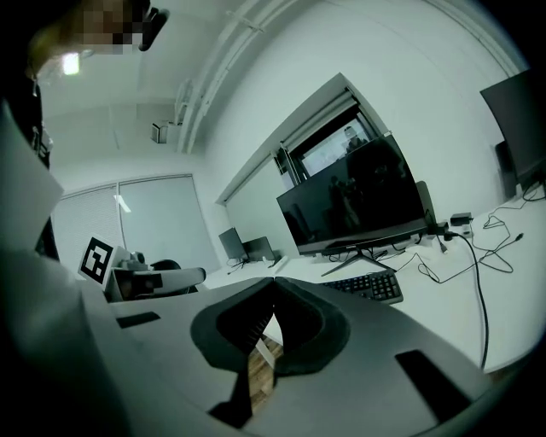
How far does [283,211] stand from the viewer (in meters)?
0.752

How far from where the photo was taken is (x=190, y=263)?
159.6 centimetres

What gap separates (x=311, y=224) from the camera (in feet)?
2.093

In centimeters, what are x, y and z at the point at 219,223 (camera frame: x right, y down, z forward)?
(-88.2, 14.4, 203.6)

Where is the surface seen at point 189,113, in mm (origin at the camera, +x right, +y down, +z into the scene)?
(-1114, -1344, 1288)

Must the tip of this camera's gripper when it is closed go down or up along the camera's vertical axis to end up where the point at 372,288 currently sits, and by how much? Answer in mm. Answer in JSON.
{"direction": "down", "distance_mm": 176}

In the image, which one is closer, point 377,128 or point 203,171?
point 377,128

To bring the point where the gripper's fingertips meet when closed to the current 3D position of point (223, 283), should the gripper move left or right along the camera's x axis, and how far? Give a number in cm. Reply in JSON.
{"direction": "left", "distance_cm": 44.7}

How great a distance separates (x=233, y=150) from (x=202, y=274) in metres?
1.579

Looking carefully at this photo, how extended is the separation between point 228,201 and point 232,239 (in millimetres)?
833

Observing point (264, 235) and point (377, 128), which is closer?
point (377, 128)

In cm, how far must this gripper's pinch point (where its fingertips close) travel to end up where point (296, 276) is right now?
67.9

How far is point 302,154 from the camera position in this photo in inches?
46.29

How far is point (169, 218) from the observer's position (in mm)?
1572

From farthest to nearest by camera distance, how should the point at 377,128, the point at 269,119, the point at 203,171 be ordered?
1. the point at 203,171
2. the point at 269,119
3. the point at 377,128

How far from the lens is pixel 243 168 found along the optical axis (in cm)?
138.1

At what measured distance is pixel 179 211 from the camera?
1.698 metres

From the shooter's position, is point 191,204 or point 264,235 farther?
point 191,204

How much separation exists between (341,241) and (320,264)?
0.848 ft

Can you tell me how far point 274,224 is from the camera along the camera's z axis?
1.381m

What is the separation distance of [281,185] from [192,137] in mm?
1746

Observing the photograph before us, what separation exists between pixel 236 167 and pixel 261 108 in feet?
2.254

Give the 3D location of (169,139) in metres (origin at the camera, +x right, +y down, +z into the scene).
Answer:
(-1.809, -1.305, 1.704)

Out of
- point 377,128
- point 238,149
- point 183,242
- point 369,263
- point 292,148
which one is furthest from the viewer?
point 183,242

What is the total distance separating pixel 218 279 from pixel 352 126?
6.227 ft

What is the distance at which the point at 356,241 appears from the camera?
49.1 cm

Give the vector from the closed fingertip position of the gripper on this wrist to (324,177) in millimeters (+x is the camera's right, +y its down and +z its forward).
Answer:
(229, -211, 421)
